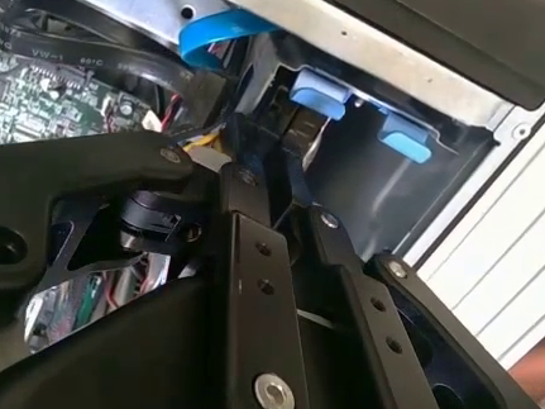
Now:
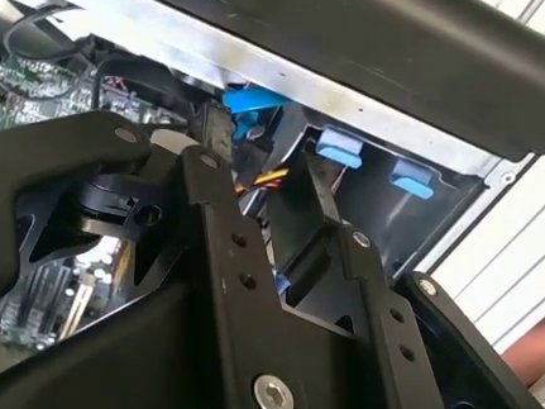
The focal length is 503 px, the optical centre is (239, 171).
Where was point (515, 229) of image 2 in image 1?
[508, 240]
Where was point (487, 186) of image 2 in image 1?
[497, 142]
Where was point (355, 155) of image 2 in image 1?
[339, 102]
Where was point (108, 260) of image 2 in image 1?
hidden
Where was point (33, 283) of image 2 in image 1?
out of view
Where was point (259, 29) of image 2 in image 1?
out of view
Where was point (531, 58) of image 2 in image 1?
out of view
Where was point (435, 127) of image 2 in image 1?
[436, 61]
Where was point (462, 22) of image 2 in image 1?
out of view
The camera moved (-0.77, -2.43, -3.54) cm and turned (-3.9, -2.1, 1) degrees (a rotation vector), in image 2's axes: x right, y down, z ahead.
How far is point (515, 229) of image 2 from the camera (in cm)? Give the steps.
Match in image 1: (508, 240)
Lens distortion: small
Without the rotation = (508, 240) rotated by (3.9, 2.1, -1) degrees = (531, 202)
Parallax in y = 202 - 229 = -27 px
Pixels from centre = 202 - 171 = 31 px
Depth = (focal length · move down - pixels from centre · move ahead) / parallax = (503 · (-2.43) - 31 · (-3.54)) / (-27) = (-1222.29 - (-109.74)) / (-27) = -1112.55 / (-27) = 41.2 cm
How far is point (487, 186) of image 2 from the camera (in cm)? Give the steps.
Match in image 1: (497, 142)
Lens distortion: small
Without the rotation = (497, 142) rotated by (3.9, 2.1, -1) degrees = (522, 102)
Parallax in y = 102 - 186 = -84 px
Pixels from centre = 102 - 171 = -69 px
Depth = (focal length · move down - pixels from centre · move ahead) / parallax = (503 · (-2.43) - (-69) · (-3.54)) / (-84) = (-1222.29 - 244.26) / (-84) = -1466.55 / (-84) = 17.5 cm
